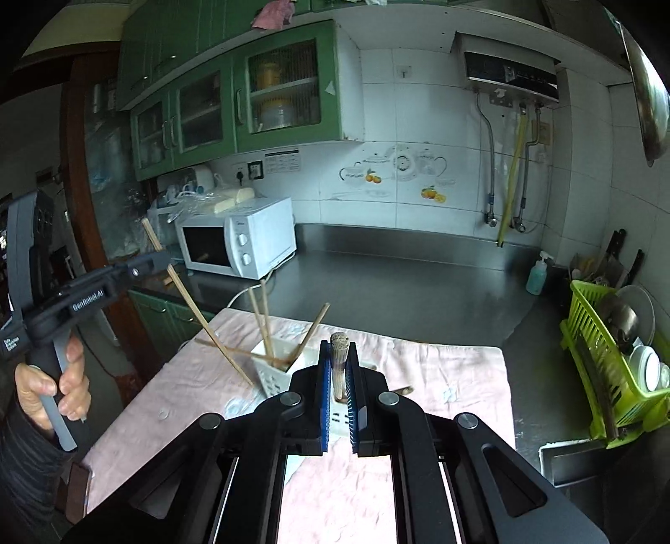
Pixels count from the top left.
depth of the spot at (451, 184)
About 87.3 centimeters.
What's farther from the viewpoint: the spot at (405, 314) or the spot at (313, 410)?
The spot at (405, 314).
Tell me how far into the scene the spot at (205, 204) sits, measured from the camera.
About 90.4 centimeters.
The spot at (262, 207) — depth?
About 89.1 centimeters.
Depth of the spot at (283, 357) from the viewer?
About 42.5 centimeters.
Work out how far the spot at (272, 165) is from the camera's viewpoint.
About 105.9 centimeters.
